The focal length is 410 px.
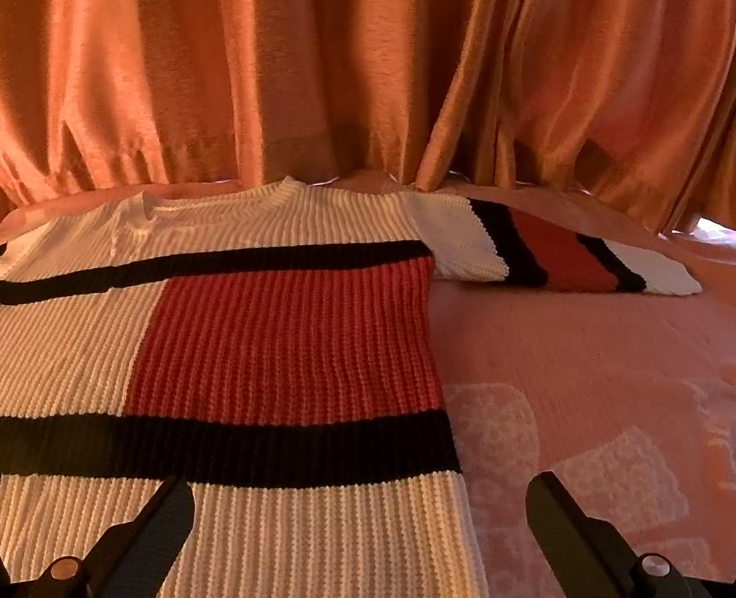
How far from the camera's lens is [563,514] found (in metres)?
0.077

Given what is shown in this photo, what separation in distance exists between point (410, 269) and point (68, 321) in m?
0.314

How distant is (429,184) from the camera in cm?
55.1

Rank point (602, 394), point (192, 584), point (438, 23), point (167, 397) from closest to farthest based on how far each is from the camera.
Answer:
point (192, 584) < point (167, 397) < point (602, 394) < point (438, 23)

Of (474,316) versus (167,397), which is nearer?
(167,397)

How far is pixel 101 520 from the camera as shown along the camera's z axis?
17.1 centimetres

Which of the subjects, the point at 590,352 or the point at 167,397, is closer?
the point at 167,397

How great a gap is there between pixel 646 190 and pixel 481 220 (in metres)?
0.350

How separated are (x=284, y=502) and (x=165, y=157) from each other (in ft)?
1.645

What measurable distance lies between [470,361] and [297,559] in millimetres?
208

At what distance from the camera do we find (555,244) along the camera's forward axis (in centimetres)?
47.7

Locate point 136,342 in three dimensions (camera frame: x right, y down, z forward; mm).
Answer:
(-179, 28, 283)

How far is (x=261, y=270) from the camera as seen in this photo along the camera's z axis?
1.200 feet

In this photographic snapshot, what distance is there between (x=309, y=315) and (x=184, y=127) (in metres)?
0.363

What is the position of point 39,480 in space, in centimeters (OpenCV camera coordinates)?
(-20.8, 10.5, 17.9)

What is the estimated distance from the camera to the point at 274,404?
0.821ft

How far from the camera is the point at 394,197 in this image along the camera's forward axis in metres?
0.493

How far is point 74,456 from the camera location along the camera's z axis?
0.199m

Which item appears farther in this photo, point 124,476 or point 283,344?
point 283,344

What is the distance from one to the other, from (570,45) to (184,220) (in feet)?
1.857

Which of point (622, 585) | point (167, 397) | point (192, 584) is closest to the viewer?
point (622, 585)

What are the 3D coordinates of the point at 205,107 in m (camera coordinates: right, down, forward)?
(-0.211, -0.263, 0.481)

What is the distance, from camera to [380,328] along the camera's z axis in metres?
0.313
